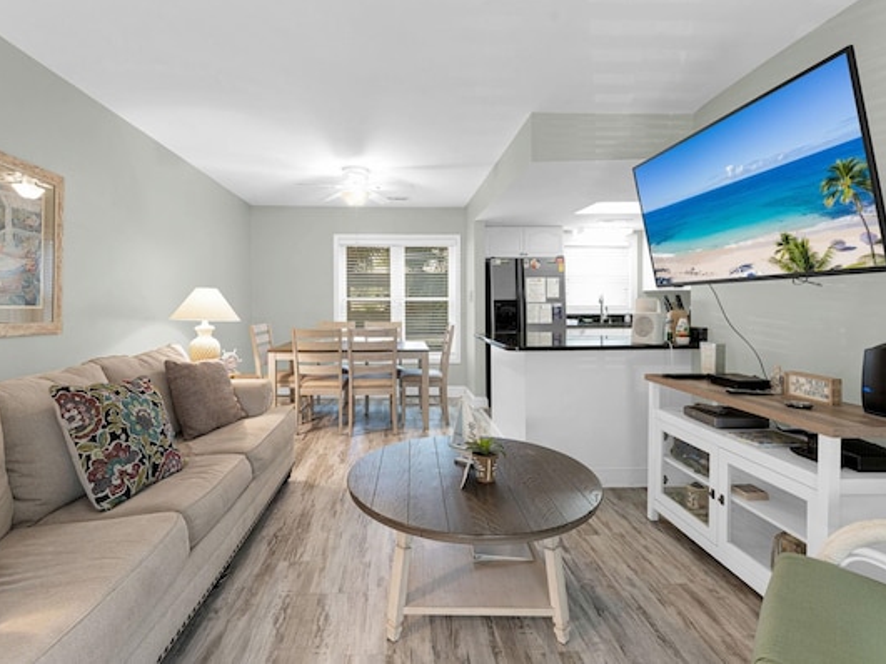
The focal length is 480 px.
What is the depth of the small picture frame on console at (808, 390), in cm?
194.7
